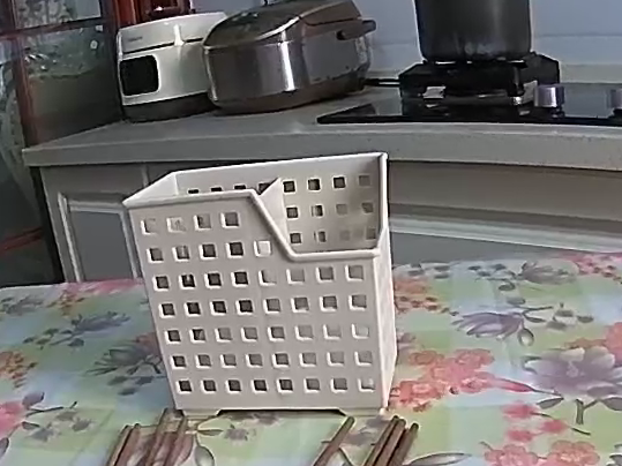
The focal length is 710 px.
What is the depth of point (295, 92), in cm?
128.3
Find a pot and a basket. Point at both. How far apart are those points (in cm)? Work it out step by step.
Pot: pixel (471, 4), depth ≈ 99.9 cm
Basket: pixel (265, 264), depth ≈ 40.5 cm
Difference in the image plane ≈ 50.4 cm
Depth difference = 99.9 - 40.5 = 59.4 cm
Distance = sqrt(difference in the image plane^2 + depth difference^2) = sqrt(50.4^2 + 59.4^2) = 77.9 cm
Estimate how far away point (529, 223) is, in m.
0.856
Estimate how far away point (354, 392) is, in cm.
42.9
